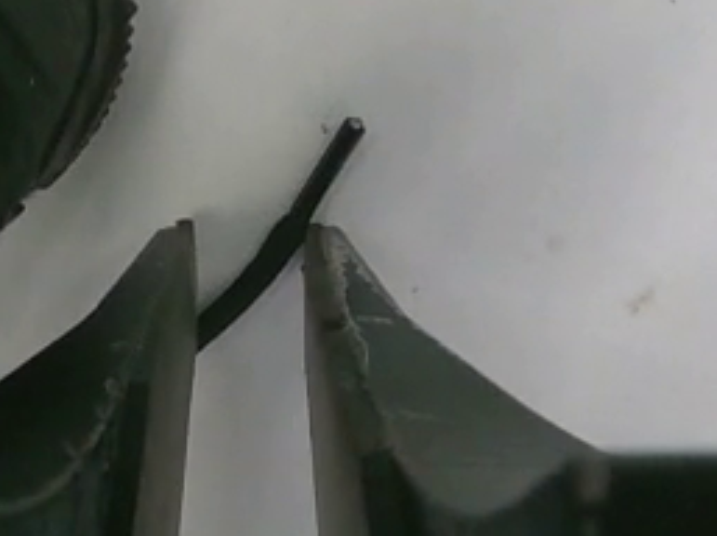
From the lens, pixel x=598, y=297 is about 6.1 inches away.
From the lens, pixel x=85, y=478 is about 2.7 inches away.
From where the picture was taken, pixel x=12, y=434 is about 3.1 inches away.
Between pixel x=168, y=311 and pixel x=617, y=406, the greater distance from the camera belongs to pixel x=617, y=406.
The z-distance from the camera to pixel x=470, y=395 is 3.6 inches.
Pixel x=12, y=434 lies at a distance from pixel x=598, y=297 of about 3.8 inches.
The distance between the lens and pixel x=274, y=498 is 7.2 inches.
